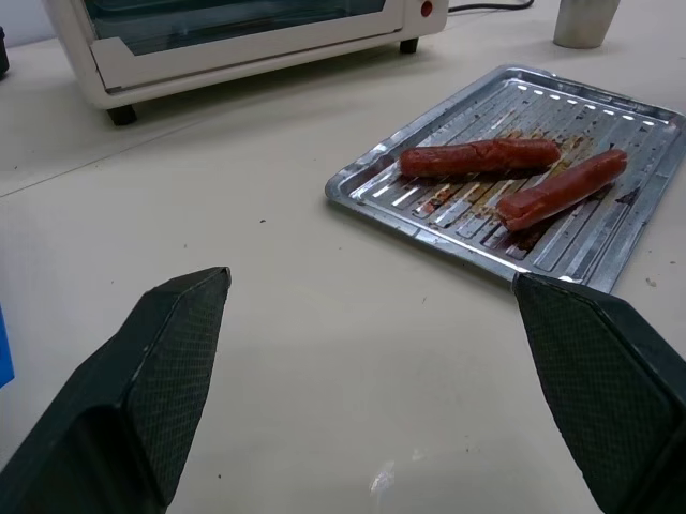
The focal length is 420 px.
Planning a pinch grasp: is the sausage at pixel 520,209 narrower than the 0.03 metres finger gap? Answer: yes
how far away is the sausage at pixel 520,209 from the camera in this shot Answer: Roughly 0.207 metres.
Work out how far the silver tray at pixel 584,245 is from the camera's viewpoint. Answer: Close to 0.201 metres.
